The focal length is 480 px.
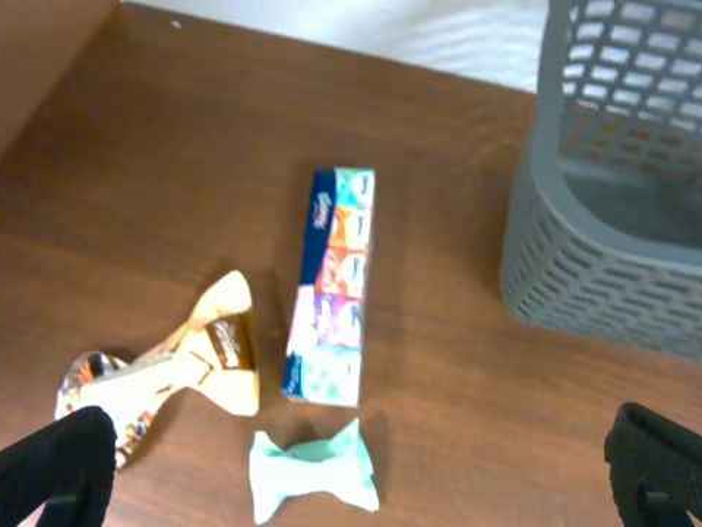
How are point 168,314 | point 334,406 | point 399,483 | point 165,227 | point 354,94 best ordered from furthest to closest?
point 354,94, point 165,227, point 168,314, point 334,406, point 399,483

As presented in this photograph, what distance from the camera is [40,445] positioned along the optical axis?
7.3cm

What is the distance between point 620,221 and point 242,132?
1.663ft

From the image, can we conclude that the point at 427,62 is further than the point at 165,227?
Yes

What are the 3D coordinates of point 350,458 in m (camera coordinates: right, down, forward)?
(0.000, 0.182, 0.443)

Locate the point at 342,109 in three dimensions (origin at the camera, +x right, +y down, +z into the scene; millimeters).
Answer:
(-11, -219, 677)

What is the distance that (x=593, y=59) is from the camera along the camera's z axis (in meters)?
0.472

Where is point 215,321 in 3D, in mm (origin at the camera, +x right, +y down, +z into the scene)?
(-143, 61, 515)

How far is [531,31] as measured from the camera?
60.5 cm

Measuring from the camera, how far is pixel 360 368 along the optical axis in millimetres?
476

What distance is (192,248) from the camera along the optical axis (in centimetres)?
58.9

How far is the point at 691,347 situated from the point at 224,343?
1.526 feet

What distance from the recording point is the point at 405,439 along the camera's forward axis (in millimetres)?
490

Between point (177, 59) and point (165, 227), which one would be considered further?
point (177, 59)

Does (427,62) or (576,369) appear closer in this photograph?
(576,369)

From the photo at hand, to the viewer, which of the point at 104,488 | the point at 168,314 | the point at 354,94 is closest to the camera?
the point at 104,488

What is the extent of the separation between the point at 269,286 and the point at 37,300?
0.872 ft

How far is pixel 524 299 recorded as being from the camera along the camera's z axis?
1.508 feet

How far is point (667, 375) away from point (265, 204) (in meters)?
0.517

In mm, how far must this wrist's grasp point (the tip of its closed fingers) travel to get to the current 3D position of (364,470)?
397

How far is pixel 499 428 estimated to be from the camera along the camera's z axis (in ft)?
1.614

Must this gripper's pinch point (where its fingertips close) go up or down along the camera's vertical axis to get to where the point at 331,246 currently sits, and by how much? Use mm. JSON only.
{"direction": "up", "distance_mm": 52}

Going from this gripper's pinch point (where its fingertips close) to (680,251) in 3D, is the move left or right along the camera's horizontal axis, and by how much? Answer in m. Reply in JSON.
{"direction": "right", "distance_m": 0.190}

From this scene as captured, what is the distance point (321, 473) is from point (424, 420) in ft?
0.411

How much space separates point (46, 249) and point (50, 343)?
0.396 feet

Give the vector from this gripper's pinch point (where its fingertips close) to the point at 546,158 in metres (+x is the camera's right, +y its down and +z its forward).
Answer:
(0.120, -0.101, 0.202)

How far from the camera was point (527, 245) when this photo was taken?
387 millimetres
